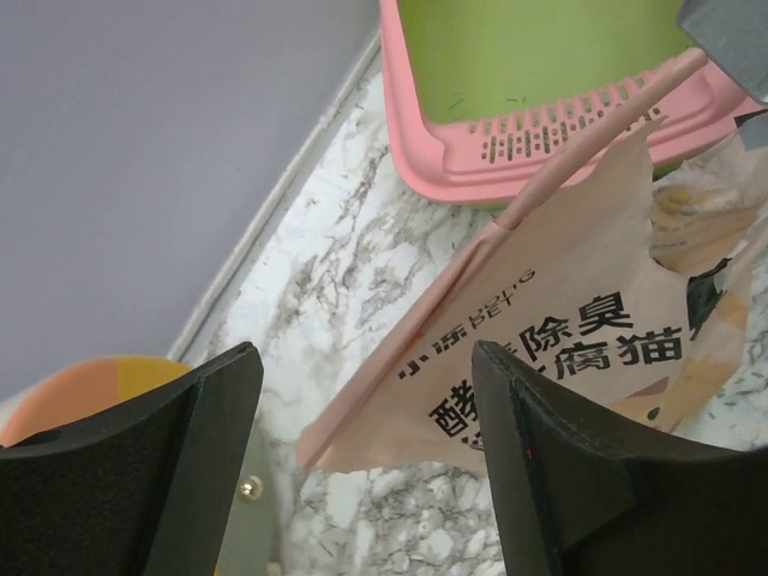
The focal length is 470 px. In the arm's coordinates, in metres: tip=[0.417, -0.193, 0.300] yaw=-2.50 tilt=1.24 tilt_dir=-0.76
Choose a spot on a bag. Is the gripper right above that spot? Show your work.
Bag: at (561, 282)
Spot straight below the gripper: (380, 358)
Error right in the picture ≈ 0.056 m
Error up in the picture ≈ 0.035 m
Picture right, in the arm's axes = (cos(yaw), sin(yaw)) = (cos(-2.50), sin(-2.50)) = (-0.801, -0.598)
Picture up, in the arm's axes = (-sin(yaw), cos(yaw)) = (0.598, -0.801)
Move = error right × picture right + error up × picture up = 0.056 × (-0.801, -0.598) + 0.035 × (0.598, -0.801) = (-0.024, -0.062) m
Goal = tip + move = (0.417, -0.193) + (-0.024, -0.062) = (0.393, -0.255) m
Length of the move = √((-0.024)² + (-0.062)²) = 0.066 m
Lined up (within 0.02 m)? 0.066 ≥ 0.02, so no
